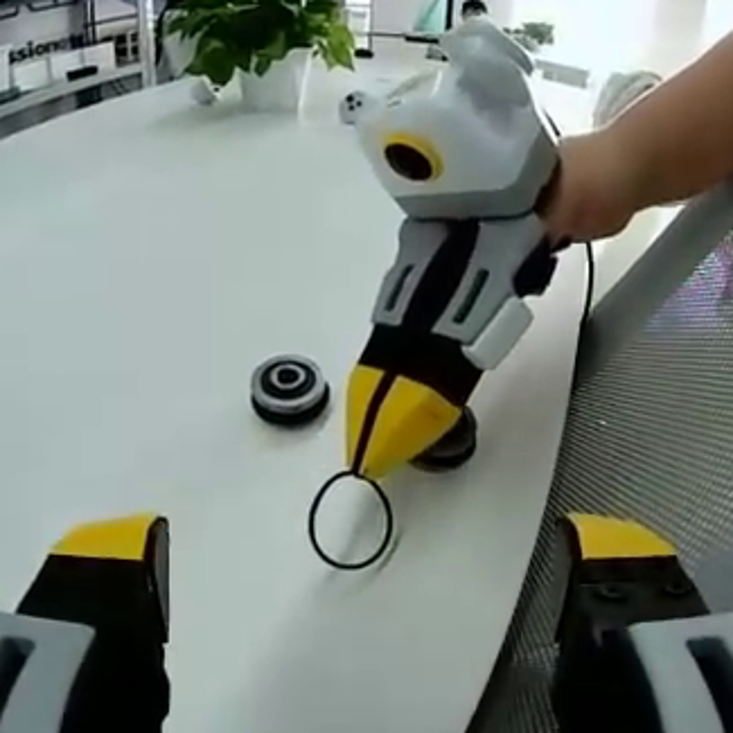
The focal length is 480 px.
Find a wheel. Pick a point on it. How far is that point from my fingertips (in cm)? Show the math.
Where the fingertips would meet: at (394, 529), depth ≈ 11.6 cm
Wheel: at (294, 389), depth ≈ 25.2 cm
Ahead = object depth - fingertip depth = 25.2 - 11.6 = 13.6 cm
Right of the fingertips ≈ -5.0 cm
Down from the fingertips ≈ -1.4 cm
Straight-line distance = √(ahead² + right² + down²) = √(13.6² + (-5.0)² + (-1.4)²) = 14.6 cm
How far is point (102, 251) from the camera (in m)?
0.398
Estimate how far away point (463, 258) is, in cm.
22.5
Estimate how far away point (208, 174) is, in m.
0.567
